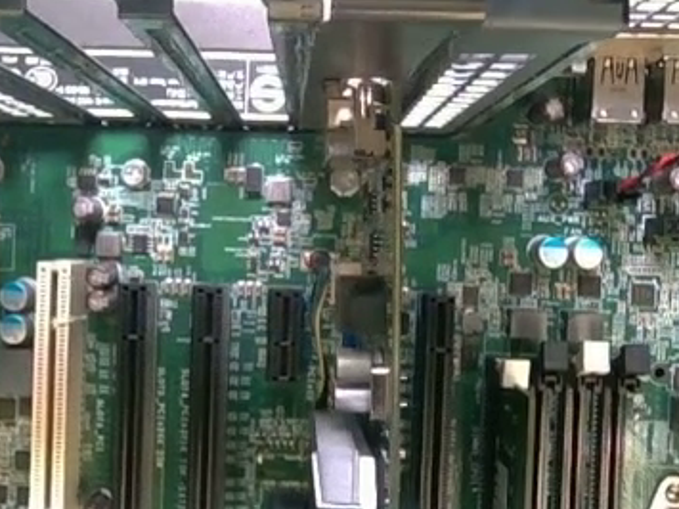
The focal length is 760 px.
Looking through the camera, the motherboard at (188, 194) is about 209 millimeters away.
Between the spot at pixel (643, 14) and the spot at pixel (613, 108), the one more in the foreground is the spot at pixel (643, 14).
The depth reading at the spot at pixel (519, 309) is 211 millimeters.
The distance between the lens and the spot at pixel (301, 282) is 210 millimeters.
